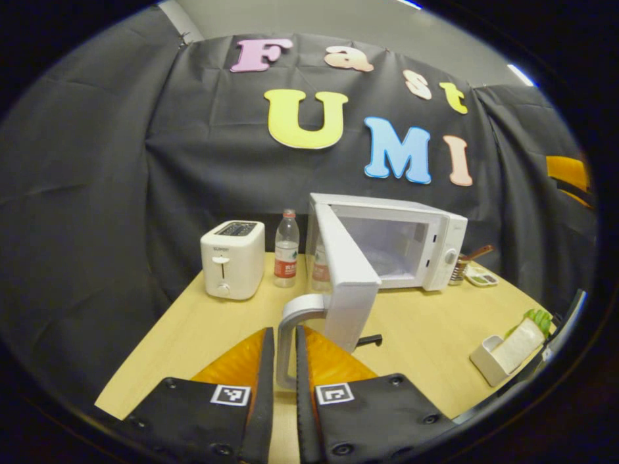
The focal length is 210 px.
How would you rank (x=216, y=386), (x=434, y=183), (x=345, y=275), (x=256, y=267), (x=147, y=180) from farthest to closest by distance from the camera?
(x=434, y=183) > (x=147, y=180) > (x=256, y=267) > (x=345, y=275) > (x=216, y=386)

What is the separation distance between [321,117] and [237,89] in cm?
39.2

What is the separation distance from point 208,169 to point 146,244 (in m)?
0.43

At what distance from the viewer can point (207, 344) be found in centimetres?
31.4

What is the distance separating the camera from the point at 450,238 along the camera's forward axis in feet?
1.63

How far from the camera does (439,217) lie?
0.50 meters

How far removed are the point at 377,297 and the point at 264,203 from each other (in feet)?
1.81

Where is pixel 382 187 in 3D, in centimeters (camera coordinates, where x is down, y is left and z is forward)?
(-21.9, -32.4, 86.9)

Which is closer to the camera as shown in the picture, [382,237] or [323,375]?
[323,375]

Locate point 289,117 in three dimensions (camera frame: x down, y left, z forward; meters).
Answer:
(-0.526, 0.067, 0.730)

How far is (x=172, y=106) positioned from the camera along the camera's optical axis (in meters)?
0.60

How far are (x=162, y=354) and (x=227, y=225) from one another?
1.427 feet

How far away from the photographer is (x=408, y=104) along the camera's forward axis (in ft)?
2.60

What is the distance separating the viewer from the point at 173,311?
0.39 metres

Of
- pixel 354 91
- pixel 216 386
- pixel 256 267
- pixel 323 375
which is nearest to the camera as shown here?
pixel 216 386

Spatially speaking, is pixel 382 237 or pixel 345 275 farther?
pixel 382 237

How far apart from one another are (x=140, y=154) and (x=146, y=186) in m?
0.16

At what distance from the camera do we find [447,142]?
0.86m

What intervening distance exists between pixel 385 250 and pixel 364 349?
438mm

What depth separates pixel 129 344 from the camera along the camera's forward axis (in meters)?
0.46

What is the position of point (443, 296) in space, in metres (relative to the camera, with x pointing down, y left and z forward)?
(0.224, -0.431, 0.542)

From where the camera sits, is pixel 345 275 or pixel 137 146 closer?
pixel 345 275

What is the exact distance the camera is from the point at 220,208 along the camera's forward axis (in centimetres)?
75.6
